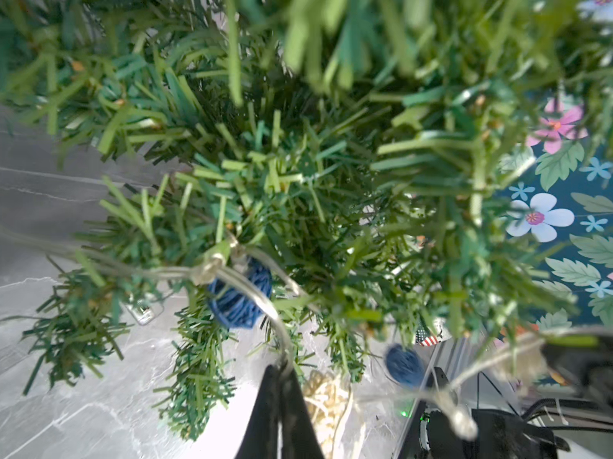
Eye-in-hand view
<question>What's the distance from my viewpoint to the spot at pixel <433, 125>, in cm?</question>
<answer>6.8 centimeters</answer>
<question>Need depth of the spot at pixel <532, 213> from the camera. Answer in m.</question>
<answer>0.493 meters</answer>
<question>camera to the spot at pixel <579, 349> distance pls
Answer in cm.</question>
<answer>11.3 centimeters</answer>
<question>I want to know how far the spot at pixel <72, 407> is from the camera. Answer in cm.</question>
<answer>18.7 centimeters</answer>
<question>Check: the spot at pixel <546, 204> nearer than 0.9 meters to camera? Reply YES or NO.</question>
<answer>YES</answer>
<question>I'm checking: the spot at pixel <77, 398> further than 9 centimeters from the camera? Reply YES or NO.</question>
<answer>YES</answer>
